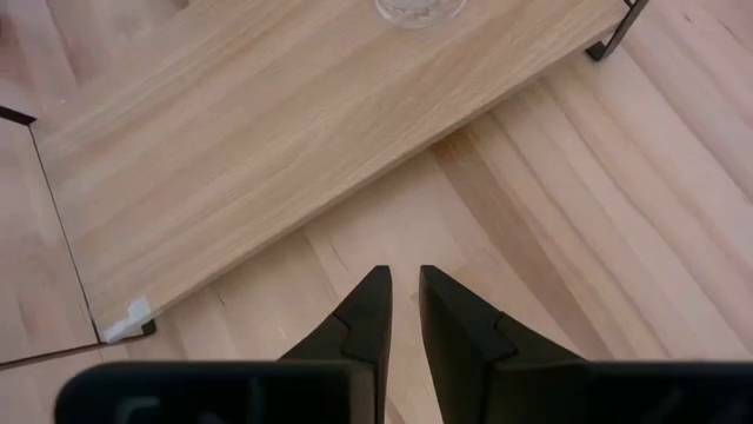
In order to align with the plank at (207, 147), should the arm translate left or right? Left, I think.
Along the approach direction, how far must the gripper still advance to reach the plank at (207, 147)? 176 mm or so.
